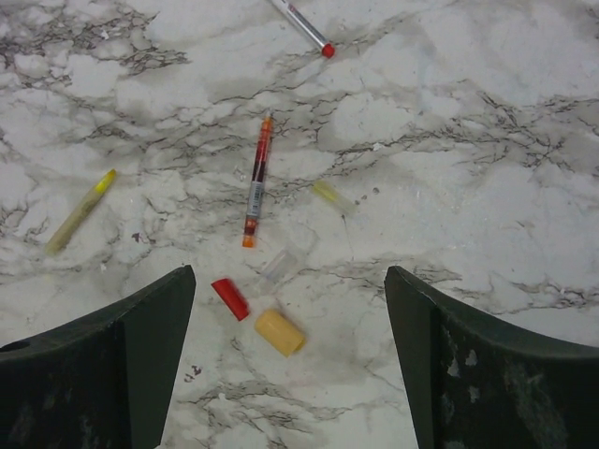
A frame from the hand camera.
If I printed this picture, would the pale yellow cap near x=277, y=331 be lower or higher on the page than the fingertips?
Lower.
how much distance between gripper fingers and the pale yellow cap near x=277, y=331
Around 0.174 metres.
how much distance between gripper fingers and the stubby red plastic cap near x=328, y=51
Around 0.235 metres.
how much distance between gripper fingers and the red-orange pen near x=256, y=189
Around 0.181 metres.
